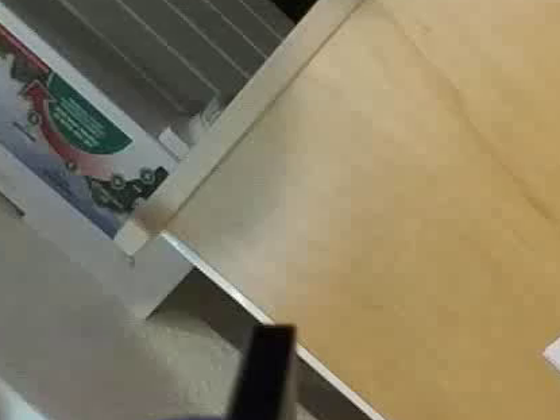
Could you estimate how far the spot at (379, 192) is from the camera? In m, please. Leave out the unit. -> 0.64
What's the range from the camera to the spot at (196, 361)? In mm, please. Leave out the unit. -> 816
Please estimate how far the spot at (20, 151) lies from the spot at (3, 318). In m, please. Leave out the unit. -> 0.15
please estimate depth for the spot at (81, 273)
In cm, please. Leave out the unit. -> 81
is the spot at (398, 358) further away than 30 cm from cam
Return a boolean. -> true
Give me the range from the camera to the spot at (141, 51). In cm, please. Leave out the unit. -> 83
